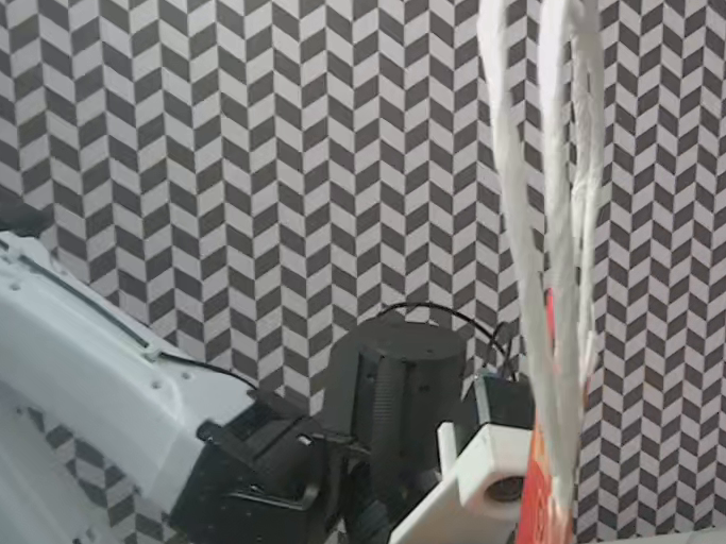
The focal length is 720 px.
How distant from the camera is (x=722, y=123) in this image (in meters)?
0.730

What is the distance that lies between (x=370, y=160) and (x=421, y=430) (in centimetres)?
41.5

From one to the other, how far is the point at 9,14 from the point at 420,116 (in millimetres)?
378

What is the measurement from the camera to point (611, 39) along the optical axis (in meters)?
0.709

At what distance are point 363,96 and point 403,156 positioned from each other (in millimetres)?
69

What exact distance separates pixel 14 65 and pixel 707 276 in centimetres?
73.4

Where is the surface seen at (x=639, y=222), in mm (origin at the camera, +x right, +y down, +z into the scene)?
(315, -52, 758)

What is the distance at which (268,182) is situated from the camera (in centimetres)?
73.4

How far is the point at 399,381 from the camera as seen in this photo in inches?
14.11

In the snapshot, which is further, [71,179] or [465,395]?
[71,179]

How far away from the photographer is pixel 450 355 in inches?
14.41

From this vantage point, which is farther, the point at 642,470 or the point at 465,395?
the point at 642,470

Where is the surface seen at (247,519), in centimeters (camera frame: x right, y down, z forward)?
(-5.2, 11.4, 38.3)

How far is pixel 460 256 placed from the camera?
2.466 feet

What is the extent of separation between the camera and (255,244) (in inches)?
29.46

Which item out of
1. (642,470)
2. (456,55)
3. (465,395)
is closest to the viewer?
(465,395)

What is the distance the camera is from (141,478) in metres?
0.405

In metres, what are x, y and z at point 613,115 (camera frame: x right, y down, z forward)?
(0.277, -0.160, 0.730)

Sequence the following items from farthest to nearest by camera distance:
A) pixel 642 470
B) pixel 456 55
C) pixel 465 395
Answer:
1. pixel 642 470
2. pixel 456 55
3. pixel 465 395

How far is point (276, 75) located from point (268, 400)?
38.7 centimetres

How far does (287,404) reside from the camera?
410 millimetres

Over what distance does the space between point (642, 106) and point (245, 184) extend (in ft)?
1.391
